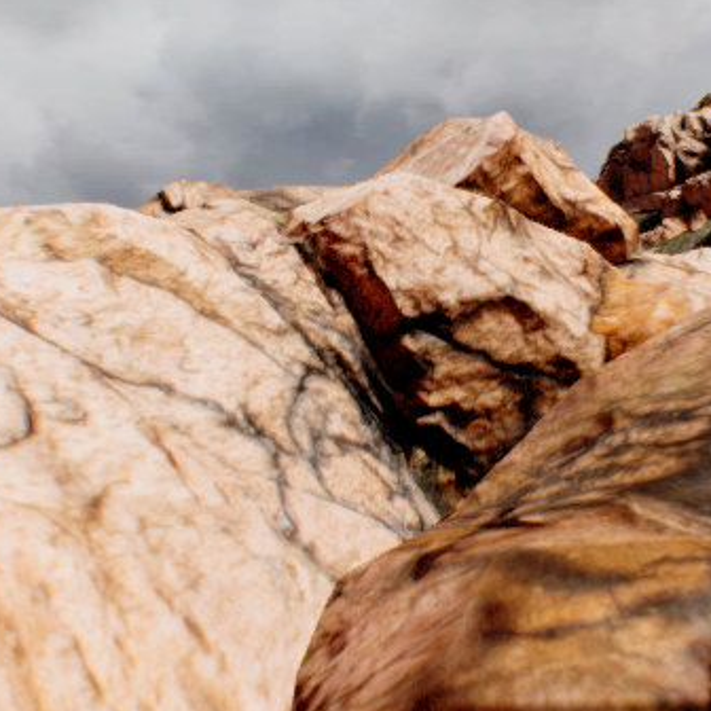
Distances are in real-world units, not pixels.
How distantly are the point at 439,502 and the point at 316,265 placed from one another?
267 inches

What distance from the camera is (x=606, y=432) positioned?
1157 centimetres

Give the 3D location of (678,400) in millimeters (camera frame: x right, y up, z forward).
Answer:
(5245, -674, 11035)

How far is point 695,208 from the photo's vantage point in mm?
72237

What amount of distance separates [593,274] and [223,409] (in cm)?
1130

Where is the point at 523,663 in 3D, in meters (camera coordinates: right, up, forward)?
(1.49, -2.63, 6.35)

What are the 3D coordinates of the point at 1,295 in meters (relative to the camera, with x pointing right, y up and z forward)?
(-6.07, 1.11, 11.79)

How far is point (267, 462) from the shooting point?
13.0 metres

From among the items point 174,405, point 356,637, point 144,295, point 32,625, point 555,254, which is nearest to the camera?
point 32,625

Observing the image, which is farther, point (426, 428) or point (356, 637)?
point (426, 428)

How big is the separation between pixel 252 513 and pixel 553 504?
4.65 m

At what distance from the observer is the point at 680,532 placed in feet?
23.7

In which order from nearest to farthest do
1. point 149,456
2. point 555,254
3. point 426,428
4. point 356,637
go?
point 356,637 < point 149,456 < point 426,428 < point 555,254

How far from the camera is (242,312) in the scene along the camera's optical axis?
15571 millimetres

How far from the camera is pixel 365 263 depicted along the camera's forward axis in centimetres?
1734

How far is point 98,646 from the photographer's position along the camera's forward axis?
22.3 feet

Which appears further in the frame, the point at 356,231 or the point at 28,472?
the point at 356,231

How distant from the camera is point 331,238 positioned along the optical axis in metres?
18.0

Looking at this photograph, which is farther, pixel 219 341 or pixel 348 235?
pixel 348 235

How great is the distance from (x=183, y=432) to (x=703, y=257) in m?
39.8

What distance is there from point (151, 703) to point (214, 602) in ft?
6.89

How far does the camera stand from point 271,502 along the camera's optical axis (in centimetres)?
1185

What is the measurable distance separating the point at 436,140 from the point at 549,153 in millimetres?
4680
